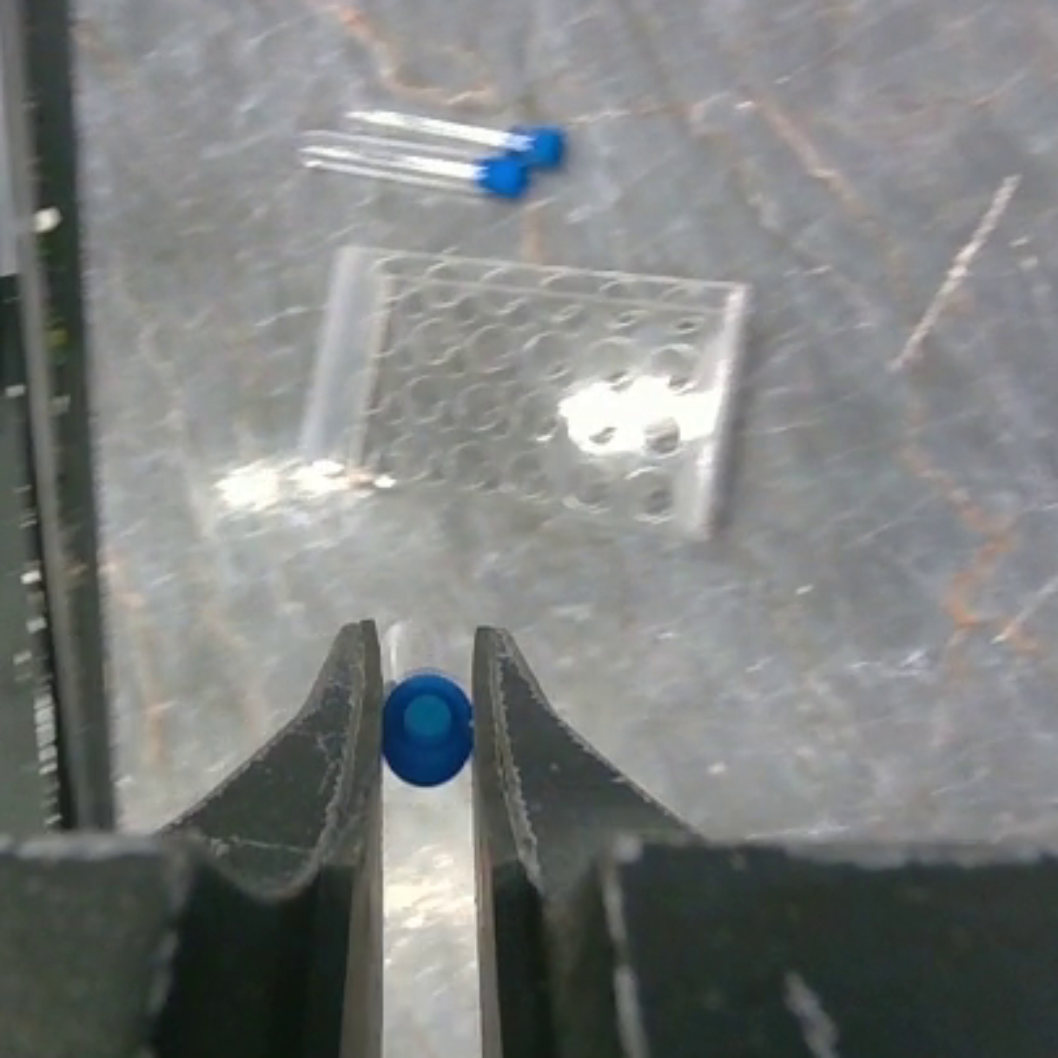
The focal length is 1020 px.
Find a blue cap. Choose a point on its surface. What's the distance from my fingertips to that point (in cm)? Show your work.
Where the fingertips would meet: at (435, 655), depth ≈ 14.9 cm
Blue cap: at (428, 707), depth ≈ 13.0 cm
Ahead = object depth - fingertip depth = 13.0 - 14.9 = -1.9 cm
Right of the fingertips ≈ -0.1 cm
Down from the fingertips ≈ 0.4 cm
Straight-line distance = √(ahead² + right² + down²) = √((-1.9)² + (-0.1)² + 0.4²) = 1.9 cm
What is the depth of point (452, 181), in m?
0.367
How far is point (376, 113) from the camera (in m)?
0.379
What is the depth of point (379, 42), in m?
0.382
